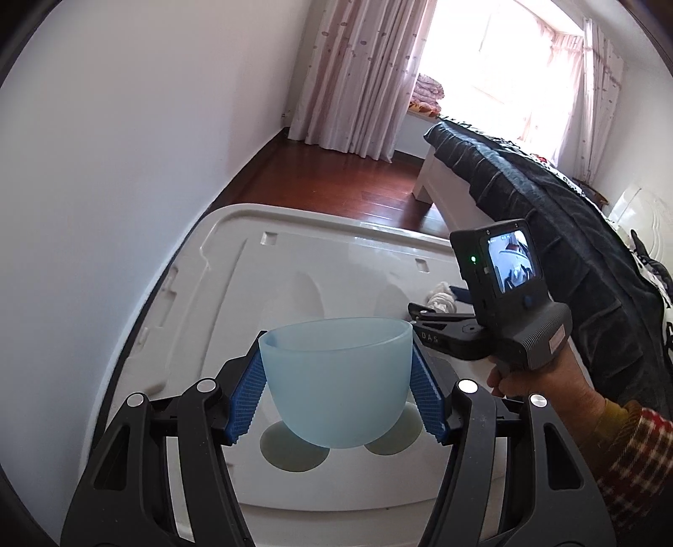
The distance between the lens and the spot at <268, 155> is 144.7 cm.
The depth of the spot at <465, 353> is 17.0 cm.
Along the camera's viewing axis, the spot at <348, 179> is 146.6 cm out.
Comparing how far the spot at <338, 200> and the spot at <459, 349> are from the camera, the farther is the spot at <338, 200>.
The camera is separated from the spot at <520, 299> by 15.8 cm.
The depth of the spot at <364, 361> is 7.9 cm.
